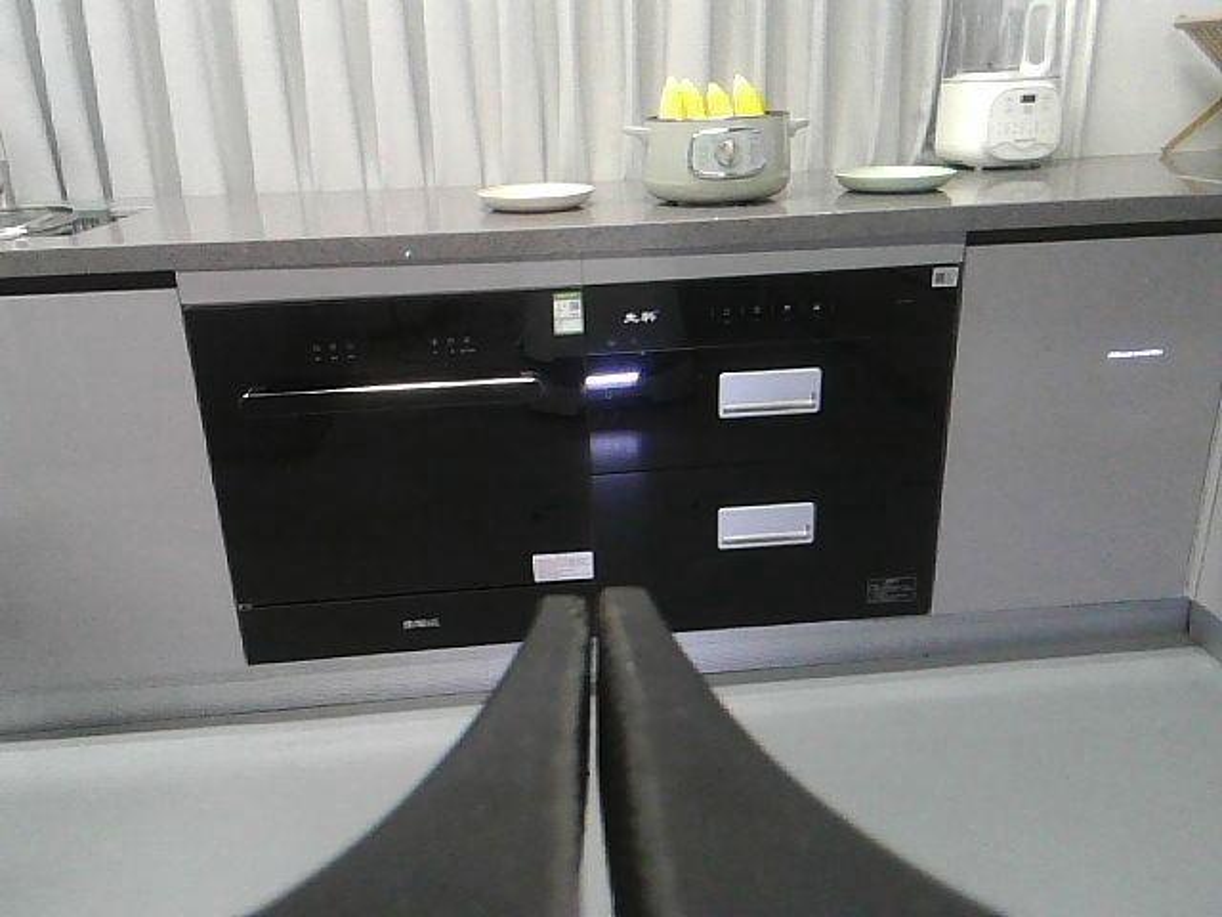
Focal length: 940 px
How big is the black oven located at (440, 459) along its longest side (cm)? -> 117.6
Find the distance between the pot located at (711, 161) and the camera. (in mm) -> 1479
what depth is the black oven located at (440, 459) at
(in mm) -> 1510
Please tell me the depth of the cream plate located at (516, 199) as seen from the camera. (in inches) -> 60.0
